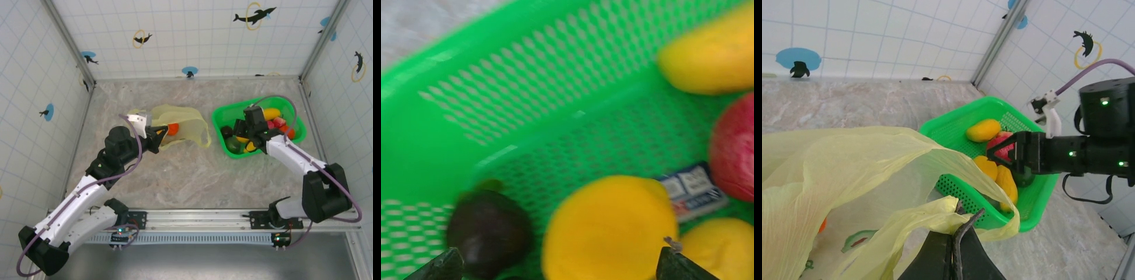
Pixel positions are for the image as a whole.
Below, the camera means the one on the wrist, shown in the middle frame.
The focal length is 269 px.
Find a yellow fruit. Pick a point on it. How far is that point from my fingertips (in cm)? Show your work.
Where the fingertips would meet: pixel (559, 263), depth ~ 9.5 cm
Yellow fruit: pixel (609, 237), depth ~ 14.2 cm
Forward = object depth - fingertip depth = 14.2 - 9.5 = 4.7 cm
Right of the fingertips ~ 2.8 cm
Down from the fingertips ~ 0.3 cm
Straight-line distance = sqrt(forward**2 + right**2 + down**2) = sqrt(4.7**2 + 2.8**2 + 0.3**2) = 5.5 cm
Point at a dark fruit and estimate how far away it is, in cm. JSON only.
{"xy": [488, 233], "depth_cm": 15.9}
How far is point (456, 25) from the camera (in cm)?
29.4
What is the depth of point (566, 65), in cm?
18.4
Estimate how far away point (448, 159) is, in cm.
20.0
